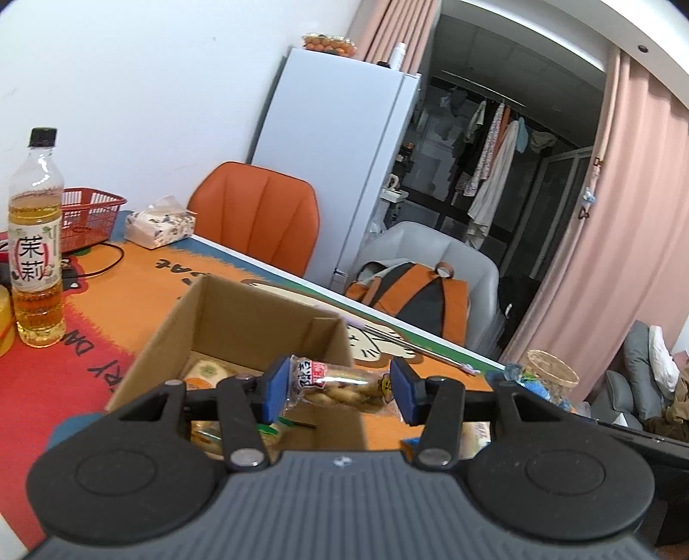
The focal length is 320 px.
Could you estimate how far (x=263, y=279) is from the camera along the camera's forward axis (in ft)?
1.952

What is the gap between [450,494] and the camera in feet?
0.158

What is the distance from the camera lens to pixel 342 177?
1141 millimetres

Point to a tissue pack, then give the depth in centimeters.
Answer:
(159, 224), 53.5 centimeters

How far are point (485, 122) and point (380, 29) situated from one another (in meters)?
1.297

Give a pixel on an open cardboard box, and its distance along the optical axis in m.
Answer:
(241, 315), 0.318 m

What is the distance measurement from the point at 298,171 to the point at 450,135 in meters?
2.691

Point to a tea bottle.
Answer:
(37, 246)

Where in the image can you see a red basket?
(88, 218)

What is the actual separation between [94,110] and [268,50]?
2.409 ft

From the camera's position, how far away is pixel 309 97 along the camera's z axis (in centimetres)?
106.6

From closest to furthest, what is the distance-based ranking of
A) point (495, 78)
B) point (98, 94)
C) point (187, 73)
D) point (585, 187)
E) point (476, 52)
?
1. point (98, 94)
2. point (187, 73)
3. point (585, 187)
4. point (476, 52)
5. point (495, 78)

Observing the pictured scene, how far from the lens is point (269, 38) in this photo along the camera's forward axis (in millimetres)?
900

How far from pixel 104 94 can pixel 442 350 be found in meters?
0.911

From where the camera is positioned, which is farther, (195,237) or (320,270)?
(320,270)

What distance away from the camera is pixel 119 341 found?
29.9 centimetres

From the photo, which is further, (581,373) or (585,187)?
(581,373)

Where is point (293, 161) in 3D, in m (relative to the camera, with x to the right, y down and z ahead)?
(-0.187, -0.482, 1.151)

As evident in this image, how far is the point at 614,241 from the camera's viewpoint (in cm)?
128.7

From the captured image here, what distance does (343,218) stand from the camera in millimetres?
1187

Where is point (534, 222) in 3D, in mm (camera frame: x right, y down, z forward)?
(1869, -633, 2688)
